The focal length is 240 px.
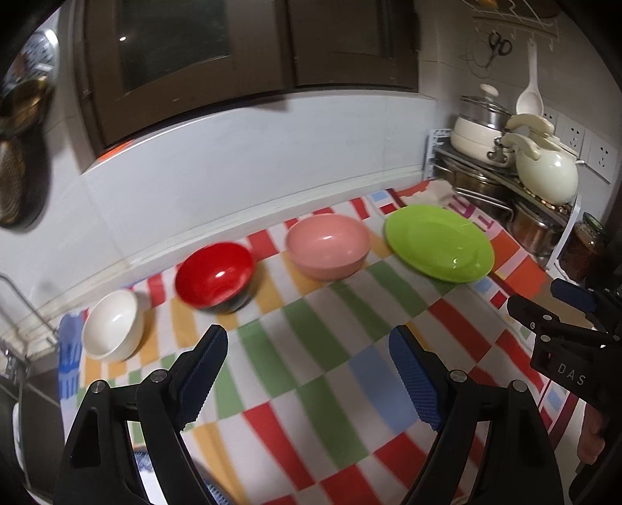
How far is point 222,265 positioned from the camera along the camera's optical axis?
349mm

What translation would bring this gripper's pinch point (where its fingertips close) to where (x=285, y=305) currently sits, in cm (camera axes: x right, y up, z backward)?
(-3.2, -2.2, -20.1)

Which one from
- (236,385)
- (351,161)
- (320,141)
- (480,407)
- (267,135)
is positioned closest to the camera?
(480,407)

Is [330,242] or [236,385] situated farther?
[330,242]

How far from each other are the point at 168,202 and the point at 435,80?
2.178 feet

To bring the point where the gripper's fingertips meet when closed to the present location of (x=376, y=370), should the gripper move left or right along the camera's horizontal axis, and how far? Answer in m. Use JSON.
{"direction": "right", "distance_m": 0.079}

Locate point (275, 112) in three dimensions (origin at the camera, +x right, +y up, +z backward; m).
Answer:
(-0.053, 0.250, -0.333)

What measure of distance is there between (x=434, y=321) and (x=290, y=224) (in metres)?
0.298

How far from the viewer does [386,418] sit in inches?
8.15

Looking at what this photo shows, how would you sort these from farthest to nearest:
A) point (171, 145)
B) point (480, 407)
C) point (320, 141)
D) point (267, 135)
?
point (320, 141) → point (267, 135) → point (171, 145) → point (480, 407)

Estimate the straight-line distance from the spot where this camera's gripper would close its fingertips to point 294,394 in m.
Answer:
0.156

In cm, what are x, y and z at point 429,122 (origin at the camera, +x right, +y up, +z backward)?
(30.6, 35.6, -46.8)

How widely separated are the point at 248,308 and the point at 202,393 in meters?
0.259

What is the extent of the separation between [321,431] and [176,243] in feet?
1.262

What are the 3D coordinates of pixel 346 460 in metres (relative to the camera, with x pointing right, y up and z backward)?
(0.039, -0.197, -0.179)

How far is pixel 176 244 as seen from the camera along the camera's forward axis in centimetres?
39.5

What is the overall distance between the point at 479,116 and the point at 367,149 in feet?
0.936

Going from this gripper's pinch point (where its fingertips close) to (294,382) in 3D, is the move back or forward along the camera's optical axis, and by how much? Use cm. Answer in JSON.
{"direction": "forward", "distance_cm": 11.9}

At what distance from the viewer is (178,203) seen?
0.356m

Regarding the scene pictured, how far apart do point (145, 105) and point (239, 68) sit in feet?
0.530

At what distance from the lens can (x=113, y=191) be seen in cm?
28.1

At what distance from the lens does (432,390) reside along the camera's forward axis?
64 millimetres

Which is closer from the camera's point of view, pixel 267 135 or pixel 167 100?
pixel 167 100

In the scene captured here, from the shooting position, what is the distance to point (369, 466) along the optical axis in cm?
17.0

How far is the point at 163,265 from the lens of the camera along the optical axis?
388 mm

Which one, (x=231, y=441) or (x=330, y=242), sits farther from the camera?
(x=330, y=242)

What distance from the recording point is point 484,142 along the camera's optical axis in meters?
0.355
